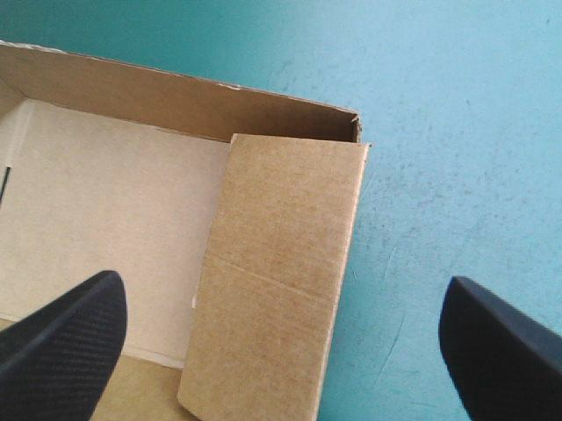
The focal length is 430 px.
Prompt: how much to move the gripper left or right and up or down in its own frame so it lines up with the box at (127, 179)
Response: left by 12.7 centimeters; down by 4.5 centimeters

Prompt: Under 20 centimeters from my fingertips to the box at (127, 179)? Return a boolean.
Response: false

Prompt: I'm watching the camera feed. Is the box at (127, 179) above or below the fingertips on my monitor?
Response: above

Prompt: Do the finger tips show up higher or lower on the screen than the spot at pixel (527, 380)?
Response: higher

